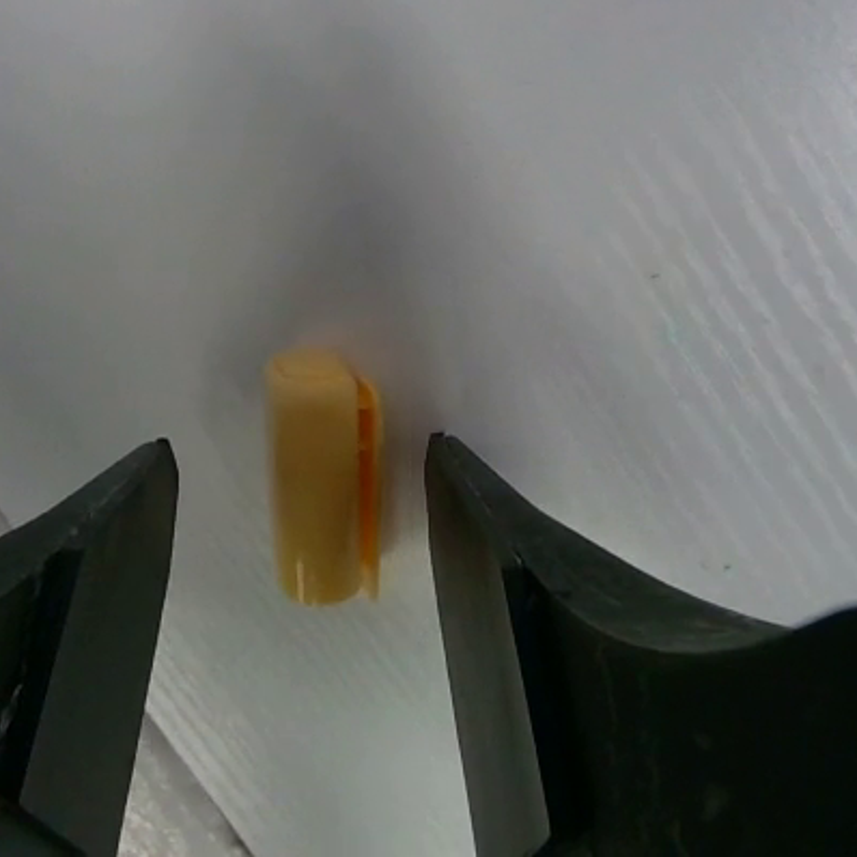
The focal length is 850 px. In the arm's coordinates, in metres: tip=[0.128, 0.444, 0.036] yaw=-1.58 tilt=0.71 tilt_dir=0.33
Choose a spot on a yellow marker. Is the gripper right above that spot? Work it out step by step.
Yellow marker: pixel (321, 405)
Where the gripper would land: (299, 456)
Gap right in the image ≈ 0.007 m
Gap up in the image ≈ 0.012 m
Image right, in the arm's axes = (cos(yaw), sin(yaw)) = (cos(-1.58), sin(-1.58)) = (-0.009, -1.000)
Image up, in the arm's axes = (-sin(yaw), cos(yaw)) = (1.000, -0.009)
Move = gap right · image right + gap up · image up = 0.007 · (-0.009, -1.000) + 0.012 · (1.000, -0.009) = (0.012, -0.007) m
Goal = tip + move = (0.128, 0.444) + (0.012, -0.007) = (0.140, 0.437) m
Length of the move = √(0.012² + (-0.007)²) = 0.014 m
Lined up (within 0.02 m)? 0.014 < 0.02, so yes
